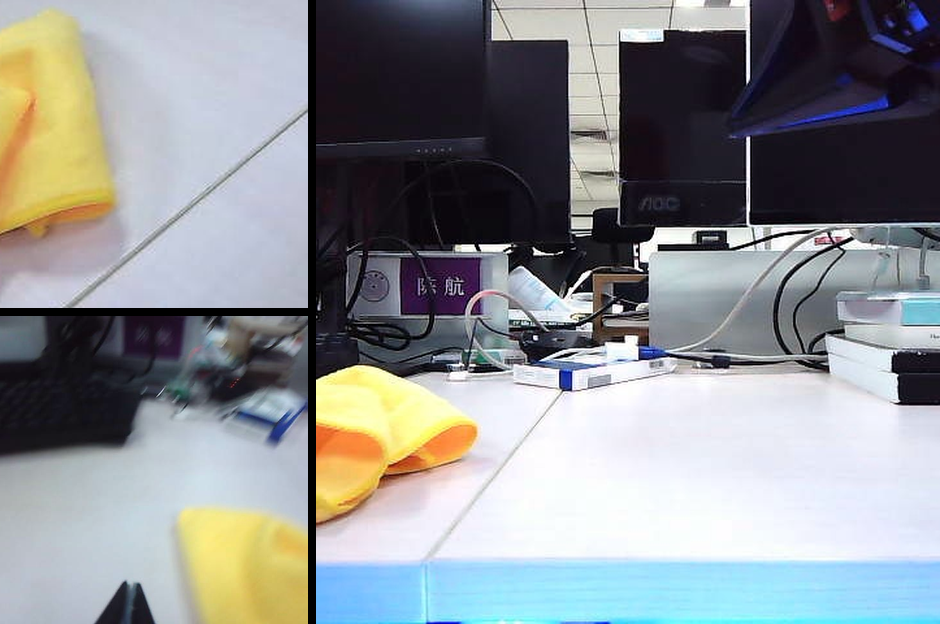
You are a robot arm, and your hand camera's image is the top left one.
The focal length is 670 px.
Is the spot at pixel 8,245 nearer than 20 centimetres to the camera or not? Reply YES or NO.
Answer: NO
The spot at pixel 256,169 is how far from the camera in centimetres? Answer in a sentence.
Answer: The estimated depth of the spot at pixel 256,169 from the camera is 36.8 centimetres.
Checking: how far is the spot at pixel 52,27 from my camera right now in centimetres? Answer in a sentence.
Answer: The range from the camera to the spot at pixel 52,27 is 39.1 centimetres.
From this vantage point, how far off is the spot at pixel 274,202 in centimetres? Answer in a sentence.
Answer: The distance from the camera to the spot at pixel 274,202 is 35.2 centimetres.
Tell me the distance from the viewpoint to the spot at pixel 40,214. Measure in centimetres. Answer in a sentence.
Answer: In camera coordinates, the spot at pixel 40,214 has a depth of 32.9 centimetres.
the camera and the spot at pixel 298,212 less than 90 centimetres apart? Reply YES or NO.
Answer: YES
